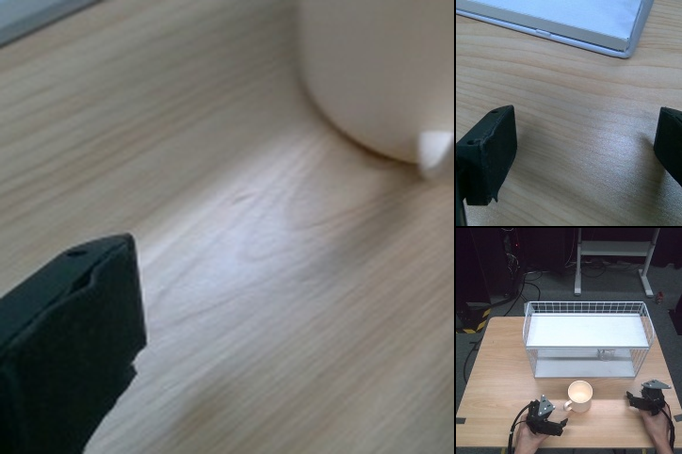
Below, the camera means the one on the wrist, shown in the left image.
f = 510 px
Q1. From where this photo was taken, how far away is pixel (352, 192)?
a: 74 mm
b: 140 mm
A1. b

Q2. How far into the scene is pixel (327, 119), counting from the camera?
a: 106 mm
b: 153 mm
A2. b

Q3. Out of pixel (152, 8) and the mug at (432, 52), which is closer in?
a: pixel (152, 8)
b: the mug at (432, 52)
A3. b

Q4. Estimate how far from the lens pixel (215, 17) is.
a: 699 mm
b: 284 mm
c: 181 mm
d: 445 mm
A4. c

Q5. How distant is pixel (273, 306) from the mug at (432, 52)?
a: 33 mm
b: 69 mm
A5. b

